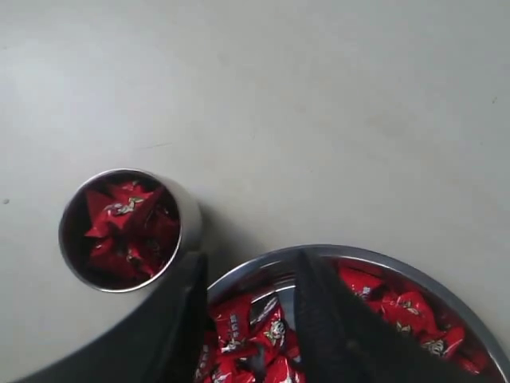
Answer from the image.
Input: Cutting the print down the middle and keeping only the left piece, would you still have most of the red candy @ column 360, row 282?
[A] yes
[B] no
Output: [B] no
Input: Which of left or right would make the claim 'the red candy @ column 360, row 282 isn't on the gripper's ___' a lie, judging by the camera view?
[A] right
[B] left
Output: [A] right
